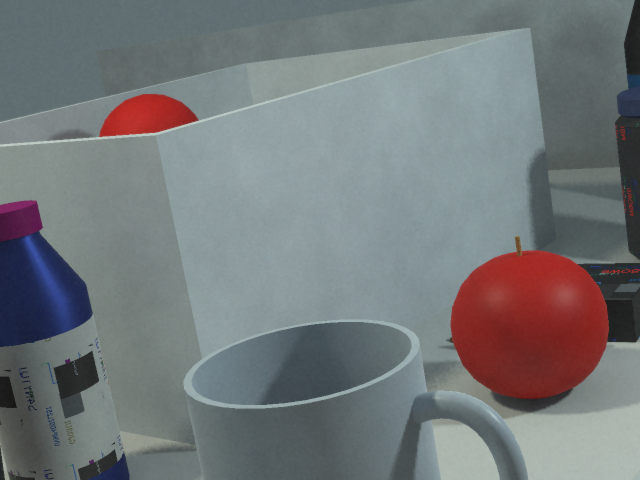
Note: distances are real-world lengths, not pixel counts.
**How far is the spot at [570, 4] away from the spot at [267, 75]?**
34.3 cm

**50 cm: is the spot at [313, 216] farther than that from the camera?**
yes

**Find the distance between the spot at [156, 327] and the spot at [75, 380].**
6.8 cm

